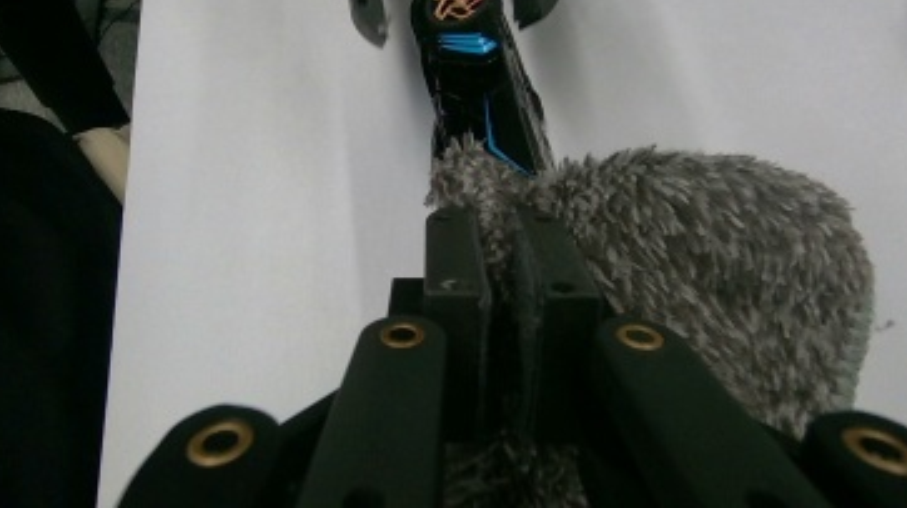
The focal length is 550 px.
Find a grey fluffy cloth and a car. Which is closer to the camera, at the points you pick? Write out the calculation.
Grey fluffy cloth: at (702, 271), depth ≈ 10.3 cm
Car: at (472, 68), depth ≈ 14.4 cm
Depths: 10.3 < 14.4
Closer: grey fluffy cloth
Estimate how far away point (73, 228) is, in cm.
29.6
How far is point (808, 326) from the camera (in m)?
0.100
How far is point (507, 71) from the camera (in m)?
0.144
